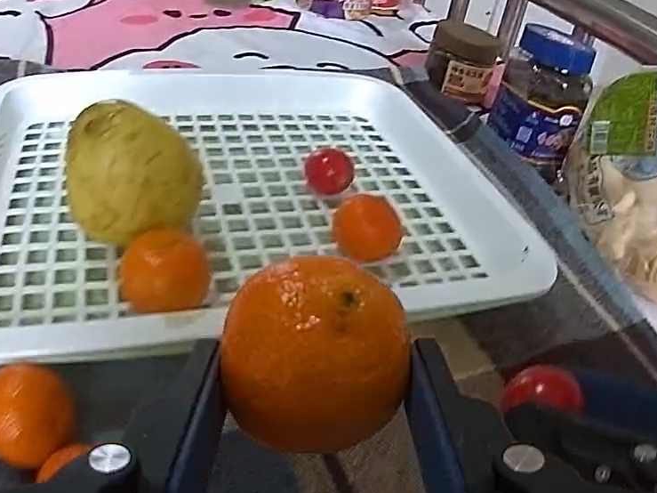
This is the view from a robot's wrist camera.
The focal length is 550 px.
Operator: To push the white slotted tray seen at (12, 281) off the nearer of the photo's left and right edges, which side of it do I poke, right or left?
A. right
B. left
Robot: A
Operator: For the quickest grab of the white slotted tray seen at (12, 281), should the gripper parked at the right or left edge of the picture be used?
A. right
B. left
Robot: B
